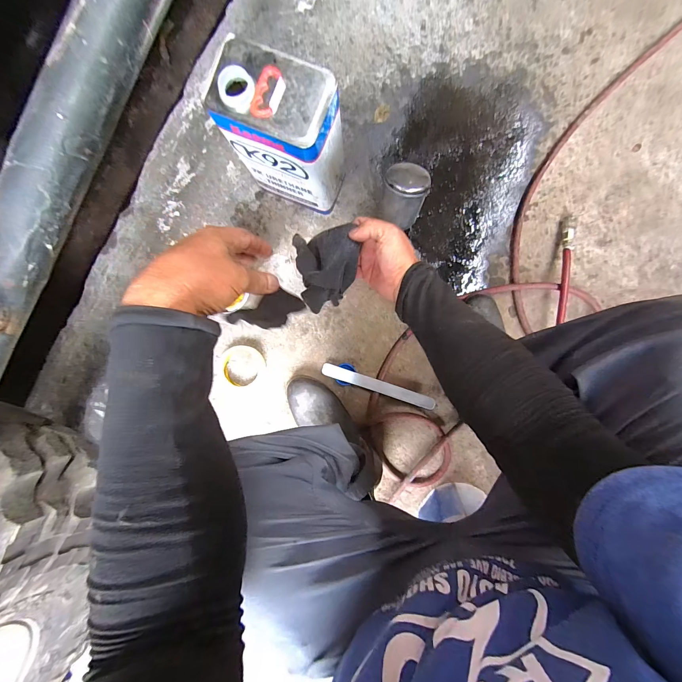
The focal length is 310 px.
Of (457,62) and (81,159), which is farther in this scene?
(457,62)

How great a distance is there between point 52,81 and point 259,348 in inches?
19.27

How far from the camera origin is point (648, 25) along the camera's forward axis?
1.811 ft

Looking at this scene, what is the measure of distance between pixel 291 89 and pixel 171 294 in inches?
14.19

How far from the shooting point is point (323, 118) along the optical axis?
0.409 meters

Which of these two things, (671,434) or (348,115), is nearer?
(671,434)

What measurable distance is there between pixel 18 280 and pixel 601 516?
444mm

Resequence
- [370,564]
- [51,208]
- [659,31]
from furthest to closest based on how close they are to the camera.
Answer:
[659,31], [370,564], [51,208]

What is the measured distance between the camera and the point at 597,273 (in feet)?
1.966

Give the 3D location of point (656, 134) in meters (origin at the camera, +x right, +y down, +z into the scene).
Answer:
(0.570, -0.372, 0.565)

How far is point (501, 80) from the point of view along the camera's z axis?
0.591 m

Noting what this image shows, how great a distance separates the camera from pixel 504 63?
23.22 inches

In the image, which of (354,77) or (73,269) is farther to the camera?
(73,269)

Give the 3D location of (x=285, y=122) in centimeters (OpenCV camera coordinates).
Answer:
(-7.3, -28.7, 41.3)

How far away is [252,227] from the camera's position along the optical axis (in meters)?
0.661

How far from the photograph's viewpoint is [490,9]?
58.5 cm

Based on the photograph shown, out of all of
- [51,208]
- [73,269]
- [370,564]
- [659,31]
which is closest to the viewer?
[51,208]

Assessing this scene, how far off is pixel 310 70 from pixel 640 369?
483 millimetres

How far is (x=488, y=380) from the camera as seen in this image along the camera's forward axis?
11.26 inches

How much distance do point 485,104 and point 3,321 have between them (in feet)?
2.552

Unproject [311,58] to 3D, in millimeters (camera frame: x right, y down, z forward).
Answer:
(-60, -565, 625)

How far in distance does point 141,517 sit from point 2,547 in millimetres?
298

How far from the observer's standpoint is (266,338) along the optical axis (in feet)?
2.204
